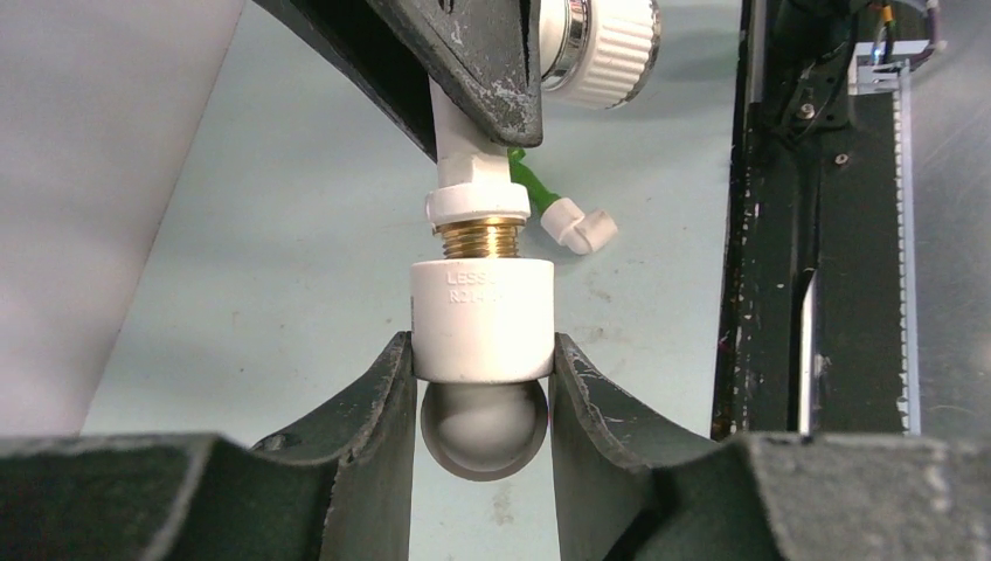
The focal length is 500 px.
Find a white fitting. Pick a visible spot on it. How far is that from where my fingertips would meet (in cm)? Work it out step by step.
Where the fingertips would meet: pixel (490, 341), depth ≈ 14.9 cm
White fitting: pixel (483, 298), depth ≈ 11.5 cm
Ahead = object depth − fingertip depth = 11.5 − 14.9 = -3.4 cm
Right of the fingertips ≈ -0.1 cm
Down from the fingertips ≈ -1.4 cm
Distance = √(ahead² + right² + down²) = √((-3.4)² + (-0.1)² + (-1.4)²) = 3.7 cm
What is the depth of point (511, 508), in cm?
44.2
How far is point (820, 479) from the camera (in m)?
0.033
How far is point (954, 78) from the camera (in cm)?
44.2
